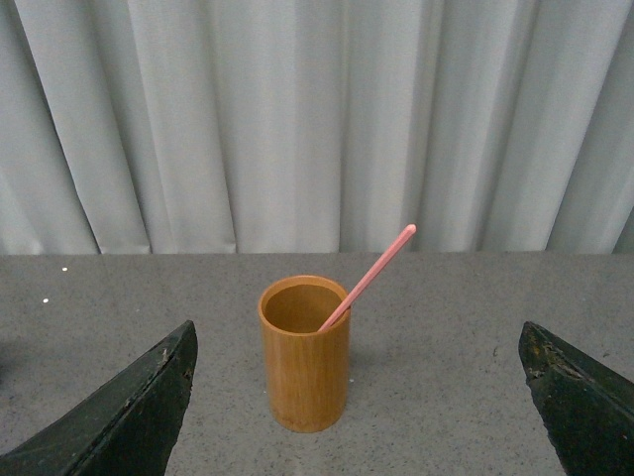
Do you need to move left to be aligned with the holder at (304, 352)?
Yes
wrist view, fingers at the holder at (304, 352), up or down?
Down
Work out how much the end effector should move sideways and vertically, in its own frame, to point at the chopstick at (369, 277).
3.2 cm to the right / 11.1 cm down
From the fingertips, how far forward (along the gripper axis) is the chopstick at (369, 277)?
Approximately 18.2 cm
